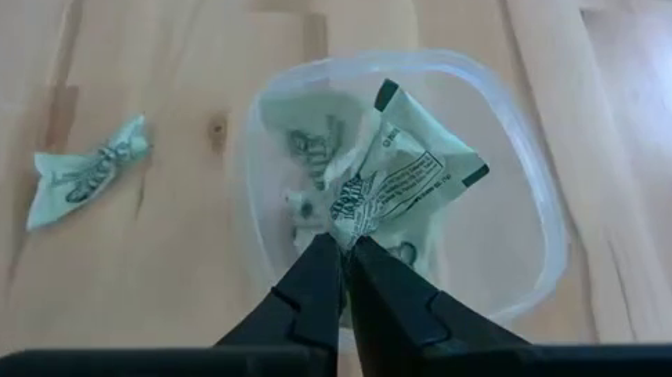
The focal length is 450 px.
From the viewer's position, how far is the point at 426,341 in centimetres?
6.3

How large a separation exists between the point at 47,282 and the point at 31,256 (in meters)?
0.01

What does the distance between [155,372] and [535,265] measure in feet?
0.57

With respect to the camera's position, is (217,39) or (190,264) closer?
(190,264)

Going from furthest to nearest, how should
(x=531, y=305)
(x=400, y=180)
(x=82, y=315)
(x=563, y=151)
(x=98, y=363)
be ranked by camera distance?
(x=563, y=151) > (x=531, y=305) > (x=82, y=315) > (x=400, y=180) > (x=98, y=363)

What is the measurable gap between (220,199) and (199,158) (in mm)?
20

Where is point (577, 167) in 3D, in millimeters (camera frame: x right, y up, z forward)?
(104, 9, 200)

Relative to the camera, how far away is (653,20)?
0.793ft

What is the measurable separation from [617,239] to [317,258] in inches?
6.06

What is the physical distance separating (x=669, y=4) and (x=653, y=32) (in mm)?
25

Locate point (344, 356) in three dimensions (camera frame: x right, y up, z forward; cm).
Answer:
(0.3, -5.9, 15.9)

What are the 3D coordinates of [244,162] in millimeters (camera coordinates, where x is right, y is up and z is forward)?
(-38, 11, 182)

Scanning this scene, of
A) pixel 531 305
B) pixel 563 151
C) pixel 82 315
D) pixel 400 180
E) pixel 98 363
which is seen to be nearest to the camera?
pixel 98 363

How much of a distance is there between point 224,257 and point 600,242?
0.15 m

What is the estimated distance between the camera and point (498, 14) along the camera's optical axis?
0.757ft

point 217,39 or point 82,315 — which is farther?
point 217,39

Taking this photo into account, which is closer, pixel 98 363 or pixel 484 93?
pixel 98 363

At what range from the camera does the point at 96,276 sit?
158mm

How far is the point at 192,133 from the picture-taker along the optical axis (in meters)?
0.18

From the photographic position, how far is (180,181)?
17.6 centimetres

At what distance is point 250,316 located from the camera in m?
0.07

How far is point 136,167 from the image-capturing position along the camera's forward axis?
0.575 feet

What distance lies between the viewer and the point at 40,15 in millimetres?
198
